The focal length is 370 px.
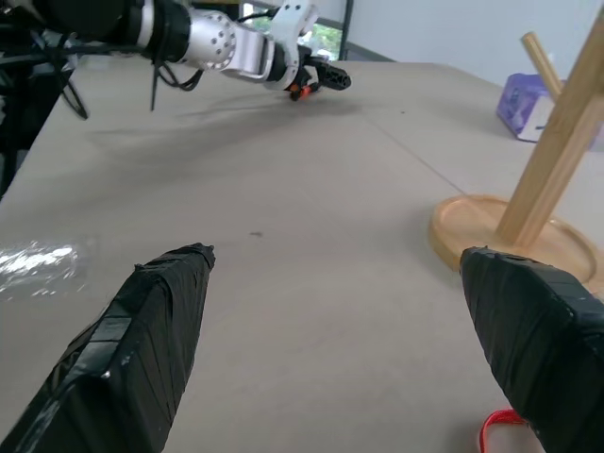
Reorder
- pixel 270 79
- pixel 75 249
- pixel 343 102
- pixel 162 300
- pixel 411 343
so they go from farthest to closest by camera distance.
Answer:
pixel 343 102 → pixel 270 79 → pixel 75 249 → pixel 411 343 → pixel 162 300

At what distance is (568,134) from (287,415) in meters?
0.248

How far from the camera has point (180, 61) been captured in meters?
0.373

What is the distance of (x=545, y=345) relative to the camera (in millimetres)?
67

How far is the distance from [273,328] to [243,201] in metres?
0.137

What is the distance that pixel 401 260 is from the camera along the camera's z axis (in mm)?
280

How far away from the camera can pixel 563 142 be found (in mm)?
249

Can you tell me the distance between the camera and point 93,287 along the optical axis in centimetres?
23.8

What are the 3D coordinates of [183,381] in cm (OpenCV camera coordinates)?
(-2.5, 3.4, 8.1)

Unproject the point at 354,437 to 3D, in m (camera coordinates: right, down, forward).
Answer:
(0.027, 0.099, 0.174)

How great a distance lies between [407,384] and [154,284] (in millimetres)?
168

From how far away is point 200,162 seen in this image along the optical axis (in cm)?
37.5

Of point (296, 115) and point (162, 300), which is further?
point (296, 115)

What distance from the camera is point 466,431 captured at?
17.9 centimetres

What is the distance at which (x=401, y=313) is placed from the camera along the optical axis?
23.7 centimetres

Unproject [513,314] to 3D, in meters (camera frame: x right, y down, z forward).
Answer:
(0.044, 0.018, 0.076)

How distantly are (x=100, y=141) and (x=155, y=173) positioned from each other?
98 millimetres

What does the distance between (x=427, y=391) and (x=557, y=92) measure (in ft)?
0.653

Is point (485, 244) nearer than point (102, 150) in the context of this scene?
Yes

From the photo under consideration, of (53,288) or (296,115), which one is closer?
(53,288)

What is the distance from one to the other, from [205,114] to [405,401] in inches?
16.06

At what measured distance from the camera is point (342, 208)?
1.078 feet

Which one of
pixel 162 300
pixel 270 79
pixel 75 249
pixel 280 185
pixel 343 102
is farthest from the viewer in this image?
pixel 343 102
